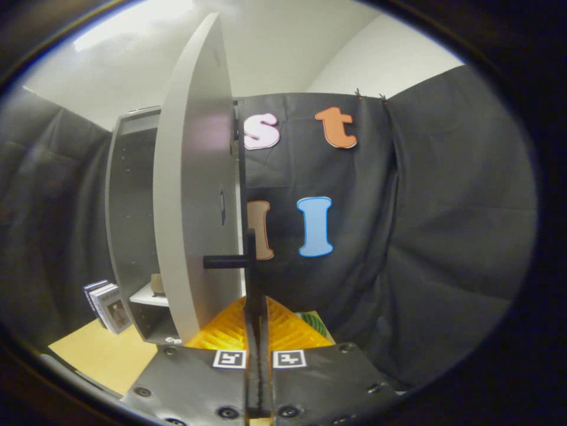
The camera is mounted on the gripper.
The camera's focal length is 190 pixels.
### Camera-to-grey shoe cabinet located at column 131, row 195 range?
About 18.2in

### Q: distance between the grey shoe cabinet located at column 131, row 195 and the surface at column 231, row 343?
About 23.7in

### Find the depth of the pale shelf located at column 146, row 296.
About 16.0in

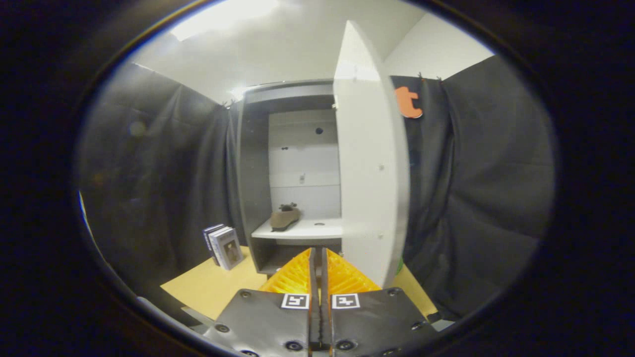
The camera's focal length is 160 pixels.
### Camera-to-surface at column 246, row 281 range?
About 23.4in

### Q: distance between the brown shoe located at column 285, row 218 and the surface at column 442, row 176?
About 38.0in

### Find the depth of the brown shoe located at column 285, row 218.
About 22.5in

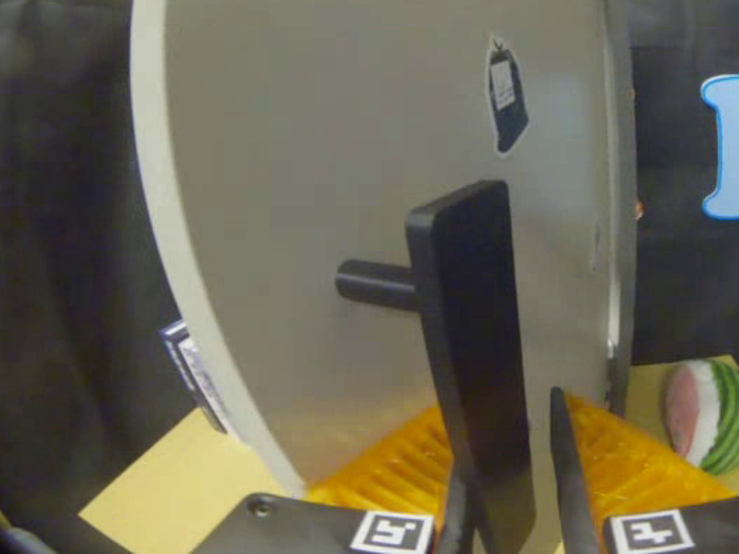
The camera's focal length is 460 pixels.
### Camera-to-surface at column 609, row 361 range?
About 16.1in

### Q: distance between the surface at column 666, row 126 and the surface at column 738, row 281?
About 15.5in

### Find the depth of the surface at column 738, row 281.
About 27.0in

